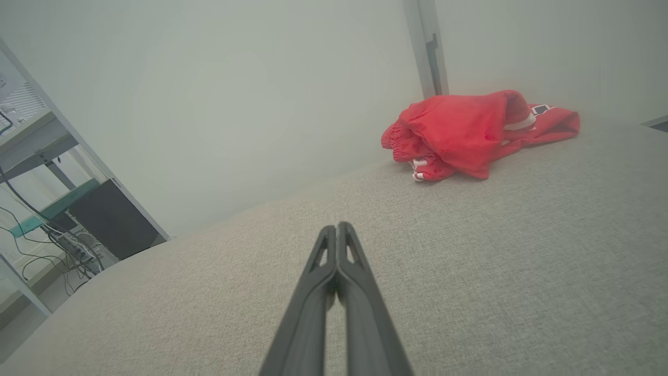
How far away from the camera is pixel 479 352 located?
0.535ft

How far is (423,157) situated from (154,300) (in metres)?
0.425

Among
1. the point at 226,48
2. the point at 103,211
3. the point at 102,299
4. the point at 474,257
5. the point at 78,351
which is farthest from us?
the point at 103,211

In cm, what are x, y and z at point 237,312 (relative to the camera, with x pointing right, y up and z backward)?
(-10.0, -10.9, -26.8)

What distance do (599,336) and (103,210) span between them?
5.785 feet

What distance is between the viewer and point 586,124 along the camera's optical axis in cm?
31.7

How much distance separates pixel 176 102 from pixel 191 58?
0.124m

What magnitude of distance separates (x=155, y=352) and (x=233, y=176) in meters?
0.601

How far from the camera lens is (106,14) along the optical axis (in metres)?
0.569

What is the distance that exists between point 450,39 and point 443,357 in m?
0.709

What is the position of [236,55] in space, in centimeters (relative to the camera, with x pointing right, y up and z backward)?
(-23.8, 37.9, -62.9)

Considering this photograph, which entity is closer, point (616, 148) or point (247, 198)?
point (616, 148)

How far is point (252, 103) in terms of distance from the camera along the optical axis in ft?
2.260

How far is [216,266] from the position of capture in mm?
361

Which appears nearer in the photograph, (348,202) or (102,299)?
(348,202)

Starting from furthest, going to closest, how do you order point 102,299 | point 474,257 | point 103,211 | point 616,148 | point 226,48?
point 103,211, point 226,48, point 102,299, point 616,148, point 474,257

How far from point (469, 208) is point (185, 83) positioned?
73.2 cm

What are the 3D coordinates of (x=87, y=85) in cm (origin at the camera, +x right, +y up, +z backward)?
(-64.8, 32.4, -65.3)

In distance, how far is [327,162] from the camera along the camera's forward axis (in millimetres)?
781

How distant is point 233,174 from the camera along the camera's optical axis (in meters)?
0.797

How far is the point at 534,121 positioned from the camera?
0.314 metres

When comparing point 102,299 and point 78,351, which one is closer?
point 78,351

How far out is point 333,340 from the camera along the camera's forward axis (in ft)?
0.646
